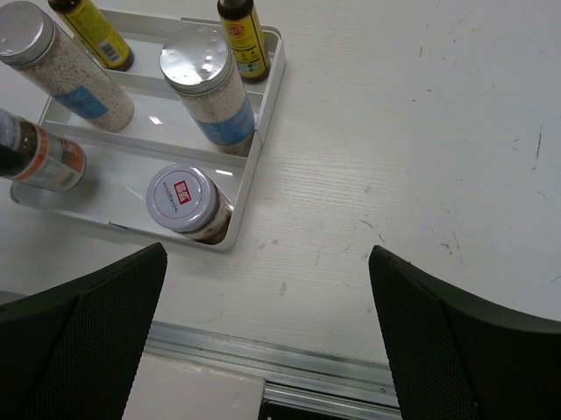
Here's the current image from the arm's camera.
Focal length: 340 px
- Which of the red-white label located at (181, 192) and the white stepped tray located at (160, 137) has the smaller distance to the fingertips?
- The red-white label.
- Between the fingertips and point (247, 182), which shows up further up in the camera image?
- Point (247, 182).
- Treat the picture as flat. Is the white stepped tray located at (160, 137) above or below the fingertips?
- Above.
